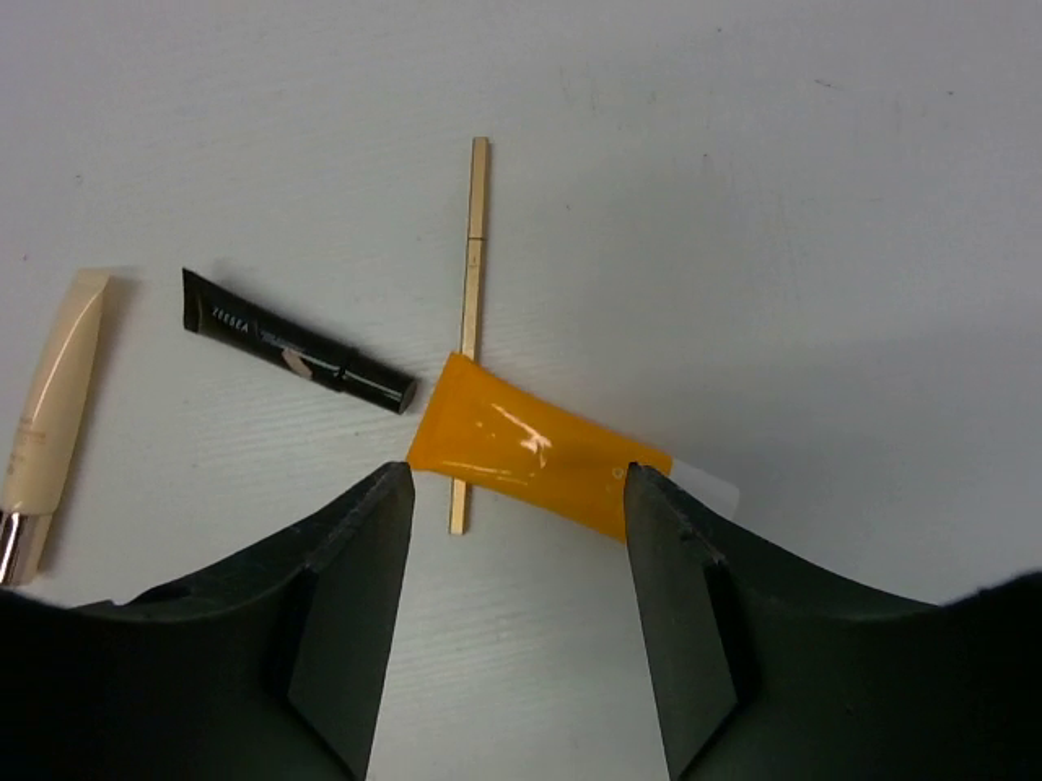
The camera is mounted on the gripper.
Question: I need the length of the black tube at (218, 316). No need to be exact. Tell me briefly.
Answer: close to 0.09 meters

